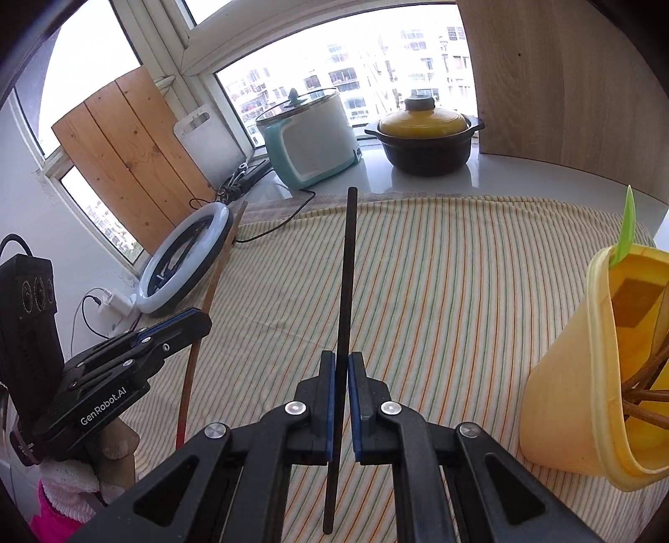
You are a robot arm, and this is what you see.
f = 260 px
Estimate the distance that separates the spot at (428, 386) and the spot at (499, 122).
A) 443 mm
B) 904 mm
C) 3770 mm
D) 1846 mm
A
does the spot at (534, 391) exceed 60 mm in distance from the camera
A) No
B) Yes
B
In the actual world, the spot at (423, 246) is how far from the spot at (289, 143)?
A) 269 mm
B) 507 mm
A
